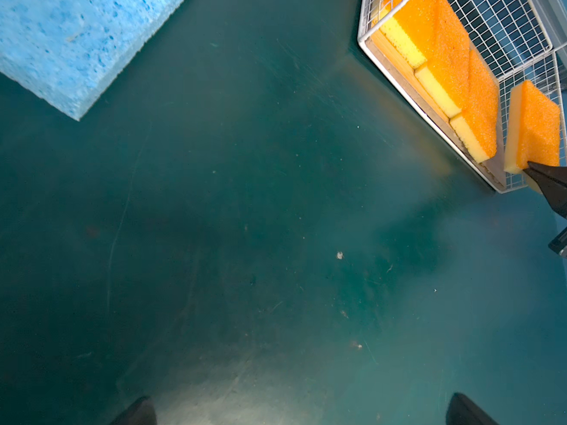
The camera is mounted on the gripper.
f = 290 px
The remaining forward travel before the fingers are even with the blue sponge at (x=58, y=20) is 0.08 m.
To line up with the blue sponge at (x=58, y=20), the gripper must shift left.
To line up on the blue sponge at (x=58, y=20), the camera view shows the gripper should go up.
